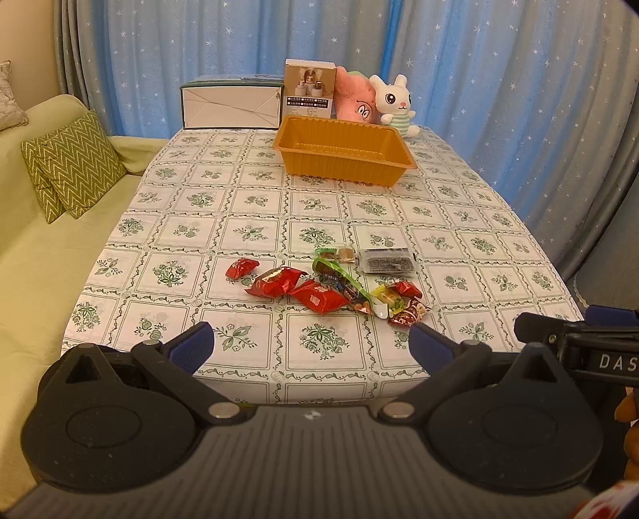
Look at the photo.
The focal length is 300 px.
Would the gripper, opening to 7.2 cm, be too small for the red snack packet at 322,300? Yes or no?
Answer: no
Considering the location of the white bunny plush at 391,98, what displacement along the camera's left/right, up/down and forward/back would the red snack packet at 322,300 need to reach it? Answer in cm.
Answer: 20 right; 47 up; 38 forward
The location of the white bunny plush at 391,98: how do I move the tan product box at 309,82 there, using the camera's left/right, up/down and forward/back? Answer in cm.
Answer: 22 right; 3 down; 2 forward
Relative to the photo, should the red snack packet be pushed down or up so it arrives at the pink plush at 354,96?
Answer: up
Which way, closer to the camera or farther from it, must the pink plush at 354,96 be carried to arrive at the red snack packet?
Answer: closer
